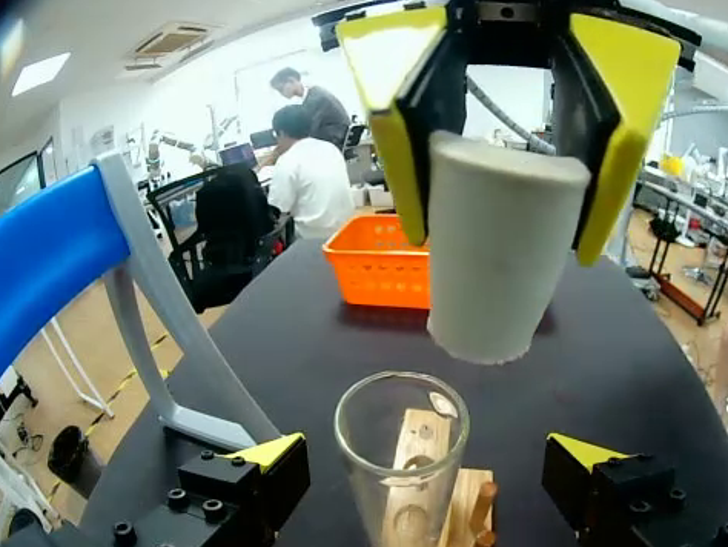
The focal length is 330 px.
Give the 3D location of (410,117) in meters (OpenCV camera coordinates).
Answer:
(0.010, -0.038, 0.073)

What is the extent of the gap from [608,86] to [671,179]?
4927mm

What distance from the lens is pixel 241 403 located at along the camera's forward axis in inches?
8.95

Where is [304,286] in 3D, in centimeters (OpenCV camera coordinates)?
(-9.7, 2.0, 52.9)

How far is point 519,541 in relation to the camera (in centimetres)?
15.3

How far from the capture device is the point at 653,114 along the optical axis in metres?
0.058

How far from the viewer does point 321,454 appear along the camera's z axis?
0.255 m

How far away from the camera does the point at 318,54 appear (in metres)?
4.545

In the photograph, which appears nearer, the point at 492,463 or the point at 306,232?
the point at 492,463

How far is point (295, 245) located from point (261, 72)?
19.333 feet

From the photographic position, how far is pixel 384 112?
7.3cm

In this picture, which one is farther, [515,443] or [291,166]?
[291,166]

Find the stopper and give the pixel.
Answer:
(496, 251)

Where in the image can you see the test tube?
[404, 477]

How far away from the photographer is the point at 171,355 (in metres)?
1.721

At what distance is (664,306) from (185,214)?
18.642 feet

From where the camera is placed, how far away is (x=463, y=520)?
170 millimetres

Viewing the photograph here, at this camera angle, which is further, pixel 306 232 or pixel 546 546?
pixel 306 232

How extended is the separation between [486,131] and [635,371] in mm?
5010
